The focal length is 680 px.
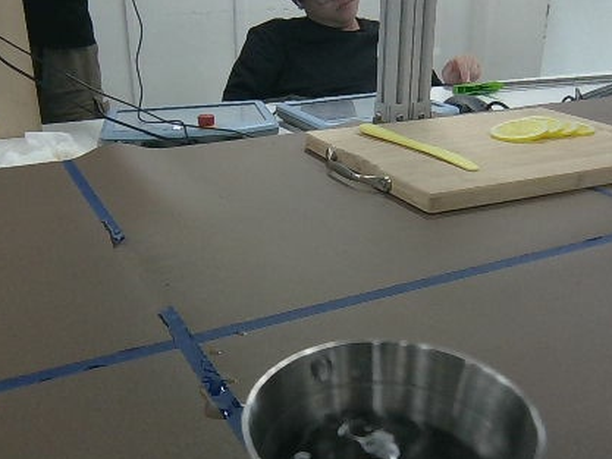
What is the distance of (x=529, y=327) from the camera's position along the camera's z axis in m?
0.38

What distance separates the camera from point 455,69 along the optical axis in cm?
167.3

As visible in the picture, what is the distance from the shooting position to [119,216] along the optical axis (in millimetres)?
544

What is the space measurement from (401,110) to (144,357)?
0.55m

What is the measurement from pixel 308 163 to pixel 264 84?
1127 mm

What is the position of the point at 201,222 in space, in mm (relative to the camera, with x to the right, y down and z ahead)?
(-81, -6, 529)

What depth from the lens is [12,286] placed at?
1.398 ft

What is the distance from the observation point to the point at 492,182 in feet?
1.84

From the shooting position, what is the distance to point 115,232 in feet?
1.66

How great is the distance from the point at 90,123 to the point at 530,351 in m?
1.15

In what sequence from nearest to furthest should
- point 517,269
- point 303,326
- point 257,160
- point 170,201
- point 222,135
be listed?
point 303,326
point 517,269
point 170,201
point 257,160
point 222,135

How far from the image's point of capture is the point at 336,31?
179.7 centimetres

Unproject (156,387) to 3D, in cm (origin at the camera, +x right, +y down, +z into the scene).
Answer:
(-7.1, 7.5, 32.3)

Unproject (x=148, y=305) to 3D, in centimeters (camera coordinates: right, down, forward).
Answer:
(-9.2, 4.5, 40.2)

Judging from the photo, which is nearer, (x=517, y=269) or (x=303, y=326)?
(x=303, y=326)

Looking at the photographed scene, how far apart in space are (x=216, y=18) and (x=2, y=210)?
224.6 cm

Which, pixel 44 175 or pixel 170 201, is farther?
pixel 44 175

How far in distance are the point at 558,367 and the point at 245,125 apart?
90.5 cm

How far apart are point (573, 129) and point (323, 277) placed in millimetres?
406

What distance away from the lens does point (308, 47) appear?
176.8 cm

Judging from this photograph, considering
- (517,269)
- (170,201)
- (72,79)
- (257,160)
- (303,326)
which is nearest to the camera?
(303,326)

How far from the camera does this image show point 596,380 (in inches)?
12.82
